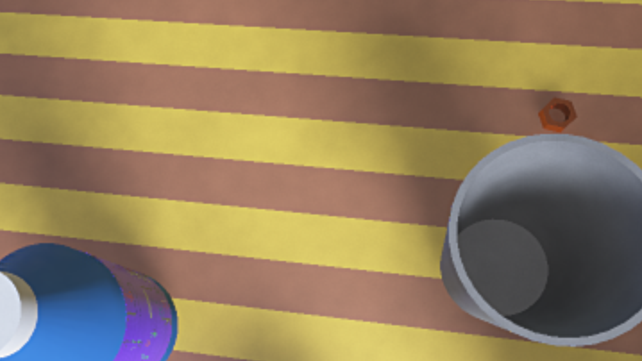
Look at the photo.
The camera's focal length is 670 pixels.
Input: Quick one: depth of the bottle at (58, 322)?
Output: 236 mm
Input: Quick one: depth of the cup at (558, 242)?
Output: 352 mm
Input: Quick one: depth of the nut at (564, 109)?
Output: 390 mm
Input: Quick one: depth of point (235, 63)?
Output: 405 mm
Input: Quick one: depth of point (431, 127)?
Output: 392 mm
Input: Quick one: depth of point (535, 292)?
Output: 365 mm
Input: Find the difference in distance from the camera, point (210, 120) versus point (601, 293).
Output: 96 mm
